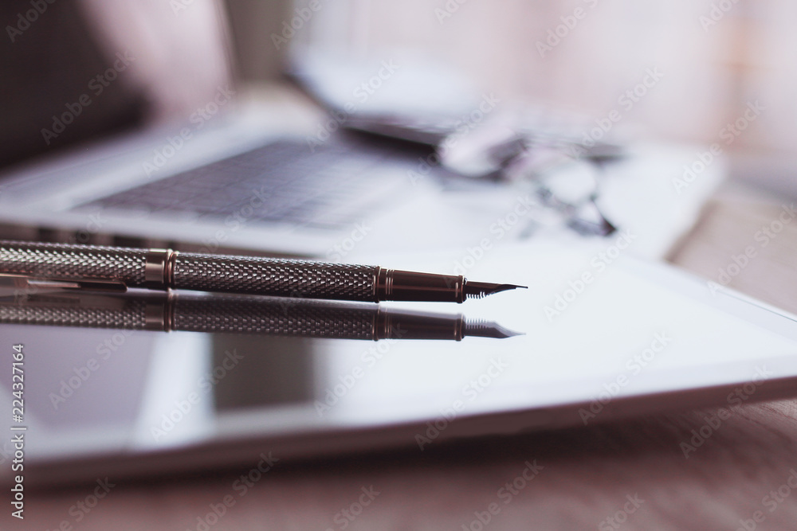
Say the depth of the laptop keyboard seen at (272, 188). I need it in centimetres.
54.6
Say the depth of pixel (96, 54). I need it in centimetres.
68.9
Say the depth of pixel (157, 431). I need it in centimetres.
29.1
Say the depth of pixel (65, 6). I need it in centimetres.
64.5
Say the depth of pixel (344, 417). I need it in centimetres.
29.9
